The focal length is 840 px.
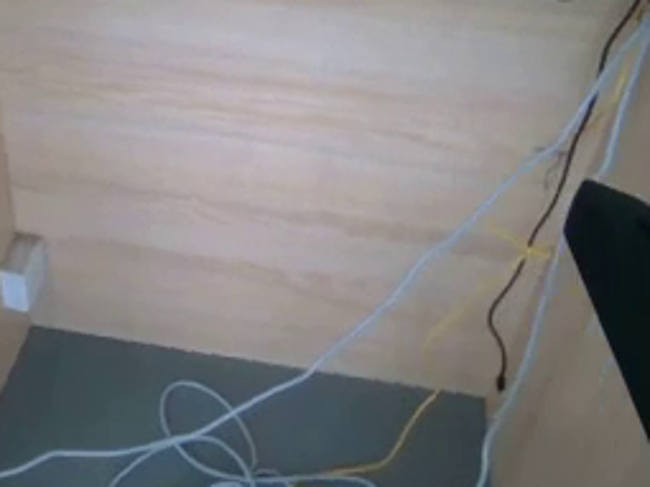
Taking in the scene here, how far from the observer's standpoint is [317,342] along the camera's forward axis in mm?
1298

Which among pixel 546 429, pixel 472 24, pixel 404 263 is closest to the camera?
pixel 472 24

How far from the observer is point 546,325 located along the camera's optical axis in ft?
3.630

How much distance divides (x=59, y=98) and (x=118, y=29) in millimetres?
131

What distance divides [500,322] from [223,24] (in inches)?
21.49

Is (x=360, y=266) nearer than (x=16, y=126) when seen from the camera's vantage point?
No

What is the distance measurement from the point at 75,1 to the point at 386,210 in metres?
0.472

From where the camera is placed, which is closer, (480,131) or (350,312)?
(480,131)

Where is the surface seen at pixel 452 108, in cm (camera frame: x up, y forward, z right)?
(16.0, 102.2, 14.2)

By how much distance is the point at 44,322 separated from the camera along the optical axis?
1307 mm

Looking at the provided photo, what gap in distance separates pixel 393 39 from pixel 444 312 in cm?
42.5

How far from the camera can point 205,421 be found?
1234mm

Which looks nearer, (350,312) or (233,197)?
(233,197)

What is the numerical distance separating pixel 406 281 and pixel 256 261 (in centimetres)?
21.0

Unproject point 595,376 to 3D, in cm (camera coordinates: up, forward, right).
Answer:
(-13.9, 94.7, 27.7)

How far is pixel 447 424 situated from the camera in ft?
4.243

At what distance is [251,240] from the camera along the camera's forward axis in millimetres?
1171

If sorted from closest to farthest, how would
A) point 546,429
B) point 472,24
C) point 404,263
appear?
point 472,24, point 546,429, point 404,263

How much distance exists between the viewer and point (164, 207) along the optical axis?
1.139 meters

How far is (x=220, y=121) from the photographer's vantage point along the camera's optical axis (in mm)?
1044

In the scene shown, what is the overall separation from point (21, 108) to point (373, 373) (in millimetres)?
661

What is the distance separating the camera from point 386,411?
129.1cm

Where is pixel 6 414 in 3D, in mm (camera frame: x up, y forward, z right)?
(-252, 1189, -472)
